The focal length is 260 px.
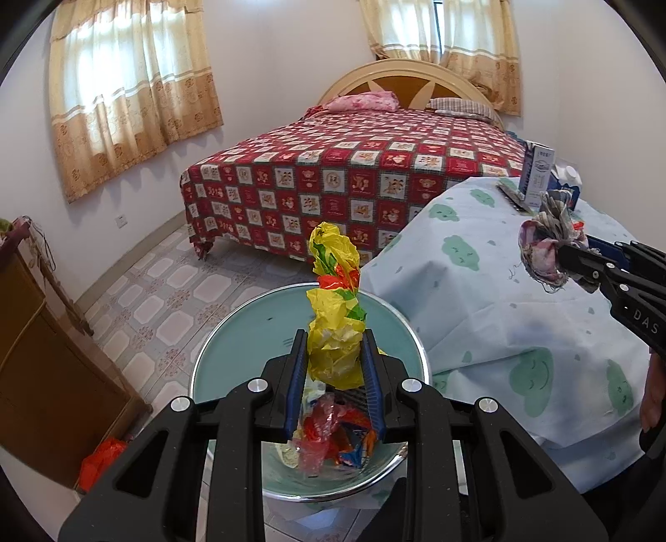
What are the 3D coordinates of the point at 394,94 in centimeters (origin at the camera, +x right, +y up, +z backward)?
(60.9, 178.0, -203.8)

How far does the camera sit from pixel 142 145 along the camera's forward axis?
1.30 metres

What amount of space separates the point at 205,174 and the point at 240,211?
0.836ft

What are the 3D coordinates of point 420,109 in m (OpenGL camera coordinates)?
(0.853, 1.612, -2.041)

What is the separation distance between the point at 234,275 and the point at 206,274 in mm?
195

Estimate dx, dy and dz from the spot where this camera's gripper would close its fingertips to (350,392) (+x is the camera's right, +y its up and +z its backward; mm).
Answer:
(21, -108, -157)

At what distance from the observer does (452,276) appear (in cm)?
26.2

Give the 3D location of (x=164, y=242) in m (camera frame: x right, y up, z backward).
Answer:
(-1.367, 0.262, -1.743)

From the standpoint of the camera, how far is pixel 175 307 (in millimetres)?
1156

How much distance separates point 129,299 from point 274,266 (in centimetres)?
100.3

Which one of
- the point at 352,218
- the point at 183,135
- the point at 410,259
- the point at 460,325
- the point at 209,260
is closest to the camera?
the point at 460,325

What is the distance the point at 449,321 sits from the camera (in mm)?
251

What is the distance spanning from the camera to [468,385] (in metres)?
0.21

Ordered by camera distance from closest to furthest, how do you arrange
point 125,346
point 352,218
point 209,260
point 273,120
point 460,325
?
point 460,325 → point 352,218 → point 125,346 → point 209,260 → point 273,120

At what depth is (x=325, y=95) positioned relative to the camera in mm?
2278

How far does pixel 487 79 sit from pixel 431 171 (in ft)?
6.99

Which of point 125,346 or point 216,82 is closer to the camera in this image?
point 125,346

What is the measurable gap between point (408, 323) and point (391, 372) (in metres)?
0.16

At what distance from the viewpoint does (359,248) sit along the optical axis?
91.1 cm

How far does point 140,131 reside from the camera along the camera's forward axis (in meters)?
1.25

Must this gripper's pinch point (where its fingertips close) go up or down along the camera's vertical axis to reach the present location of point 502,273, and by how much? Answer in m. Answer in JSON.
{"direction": "up", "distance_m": 0.036}

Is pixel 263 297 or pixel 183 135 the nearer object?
pixel 263 297

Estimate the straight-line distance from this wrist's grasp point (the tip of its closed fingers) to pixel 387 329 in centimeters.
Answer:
14.5

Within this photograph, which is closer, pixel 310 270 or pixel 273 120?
pixel 310 270

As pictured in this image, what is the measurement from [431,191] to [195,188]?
1085 millimetres

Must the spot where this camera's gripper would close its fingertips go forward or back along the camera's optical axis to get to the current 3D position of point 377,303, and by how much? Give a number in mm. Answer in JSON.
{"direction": "forward", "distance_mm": 128}

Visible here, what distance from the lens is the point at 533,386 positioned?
15.3cm
